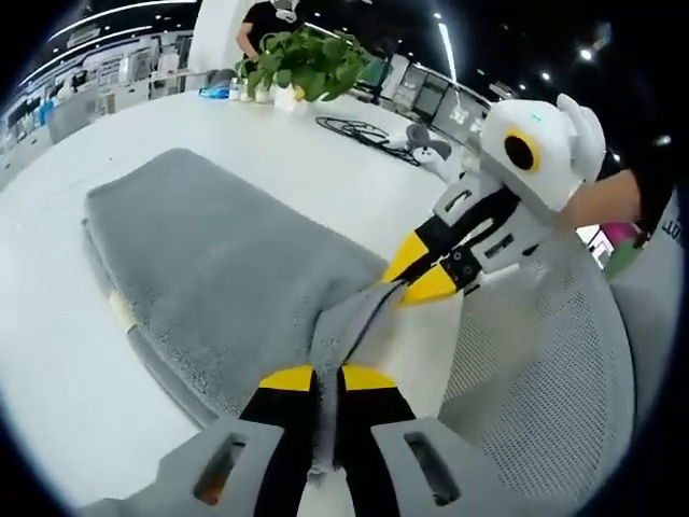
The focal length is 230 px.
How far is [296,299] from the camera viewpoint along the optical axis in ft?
0.54

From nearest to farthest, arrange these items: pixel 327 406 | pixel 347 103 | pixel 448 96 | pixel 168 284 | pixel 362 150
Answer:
1. pixel 327 406
2. pixel 168 284
3. pixel 362 150
4. pixel 347 103
5. pixel 448 96

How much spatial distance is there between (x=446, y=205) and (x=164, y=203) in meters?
0.27

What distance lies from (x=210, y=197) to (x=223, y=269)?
3.91 inches

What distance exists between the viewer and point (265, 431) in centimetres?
5.2

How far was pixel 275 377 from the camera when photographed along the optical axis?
0.09 metres

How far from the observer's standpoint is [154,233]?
0.16 metres

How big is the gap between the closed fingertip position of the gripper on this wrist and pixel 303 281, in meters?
0.07

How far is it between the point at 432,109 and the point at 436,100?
0.975 ft

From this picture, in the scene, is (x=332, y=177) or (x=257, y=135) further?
(x=257, y=135)

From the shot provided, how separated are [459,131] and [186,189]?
20.831ft

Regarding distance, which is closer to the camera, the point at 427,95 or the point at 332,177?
the point at 332,177

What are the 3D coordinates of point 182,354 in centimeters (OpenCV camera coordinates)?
(-9.8, 5.9, 11.2)

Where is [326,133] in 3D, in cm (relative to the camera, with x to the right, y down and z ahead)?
(-2.5, -32.2, 50.4)

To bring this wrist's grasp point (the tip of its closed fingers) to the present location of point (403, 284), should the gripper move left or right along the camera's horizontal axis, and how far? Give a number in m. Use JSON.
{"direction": "right", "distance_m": 0.048}

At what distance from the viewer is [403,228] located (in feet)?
0.98

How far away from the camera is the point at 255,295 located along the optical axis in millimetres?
158

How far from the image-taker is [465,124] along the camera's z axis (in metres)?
4.35

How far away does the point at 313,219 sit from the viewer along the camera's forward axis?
0.26 metres

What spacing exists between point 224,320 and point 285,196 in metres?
0.18

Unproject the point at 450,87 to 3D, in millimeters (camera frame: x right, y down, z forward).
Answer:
(2960, -4541, 4062)

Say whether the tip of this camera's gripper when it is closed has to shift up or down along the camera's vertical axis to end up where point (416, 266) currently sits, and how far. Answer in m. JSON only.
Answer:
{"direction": "up", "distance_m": 0.048}

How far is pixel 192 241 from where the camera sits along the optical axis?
0.17 meters

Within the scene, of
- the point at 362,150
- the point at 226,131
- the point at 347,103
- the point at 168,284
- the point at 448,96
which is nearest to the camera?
the point at 168,284

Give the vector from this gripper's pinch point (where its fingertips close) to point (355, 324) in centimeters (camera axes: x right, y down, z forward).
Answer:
(1.3, -1.5, 0.2)

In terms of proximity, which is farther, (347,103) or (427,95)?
(427,95)

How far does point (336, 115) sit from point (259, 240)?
71.4cm
